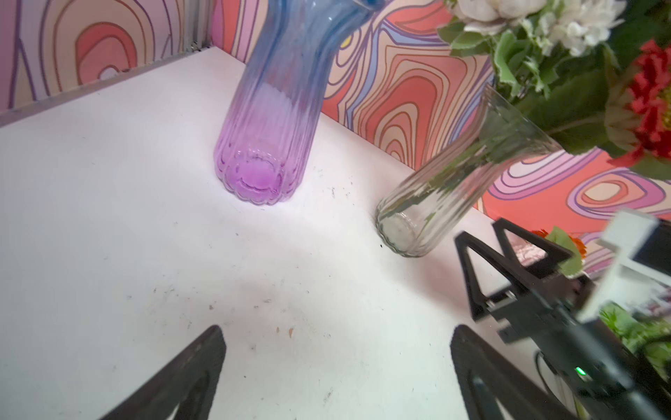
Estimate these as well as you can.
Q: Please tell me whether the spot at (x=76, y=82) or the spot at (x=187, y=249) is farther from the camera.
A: the spot at (x=76, y=82)
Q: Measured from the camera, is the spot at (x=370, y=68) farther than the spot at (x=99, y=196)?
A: yep
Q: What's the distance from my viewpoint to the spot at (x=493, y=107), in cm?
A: approx. 23 cm
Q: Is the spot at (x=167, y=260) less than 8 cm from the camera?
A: nope
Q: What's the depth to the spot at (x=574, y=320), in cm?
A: approx. 19 cm
